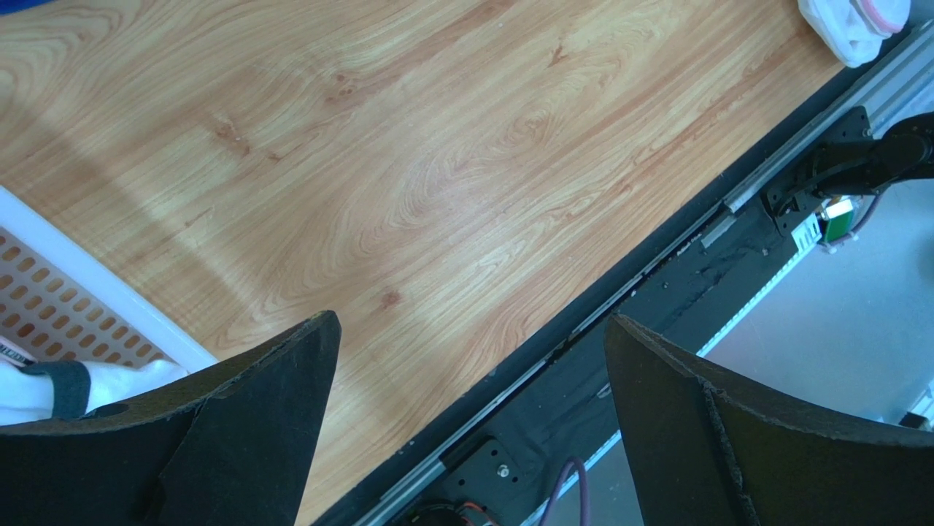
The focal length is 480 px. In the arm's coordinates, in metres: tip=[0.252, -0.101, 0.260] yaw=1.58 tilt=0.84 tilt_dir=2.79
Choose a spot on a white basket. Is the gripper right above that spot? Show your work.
White basket: at (76, 316)
Spot straight below the gripper: (357, 259)
Gap right in the image ≈ -0.185 m
Gap up in the image ≈ -0.033 m
Image right, in the arm's axes = (cos(yaw), sin(yaw)) = (cos(1.58), sin(1.58)) = (-0.009, 1.000)
Image up, in the arm's axes = (-sin(yaw), cos(yaw)) = (-1.000, -0.009)
Move = gap right * image right + gap up * image up = -0.185 * (-0.009, 1.000) + (-0.033) * (-1.000, -0.009) = (0.035, -0.185) m
Goal = tip + move = (0.252, -0.101) + (0.035, -0.185) = (0.287, -0.286) m
Distance to move = sqrt(0.035^2 + (-0.185)^2) = 0.188 m
Lined up (within 0.02 m)? 0.188 >= 0.02, so no
